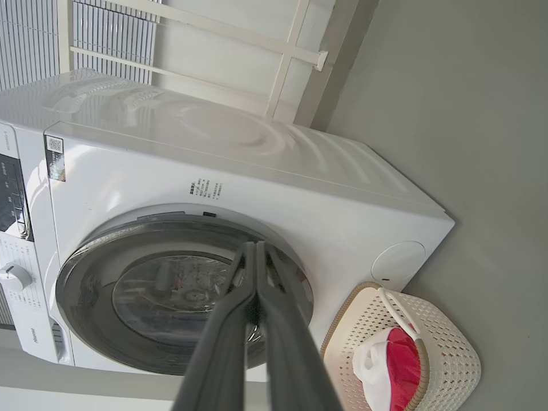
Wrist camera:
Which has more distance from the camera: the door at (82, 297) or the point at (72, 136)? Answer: the door at (82, 297)
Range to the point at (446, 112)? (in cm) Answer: about 66.8 cm
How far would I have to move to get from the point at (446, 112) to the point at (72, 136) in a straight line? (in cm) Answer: about 73.1 cm
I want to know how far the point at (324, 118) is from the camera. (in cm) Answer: about 127.0 cm
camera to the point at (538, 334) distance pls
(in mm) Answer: about 402 mm
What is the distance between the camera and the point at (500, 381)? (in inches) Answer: about 16.9 in
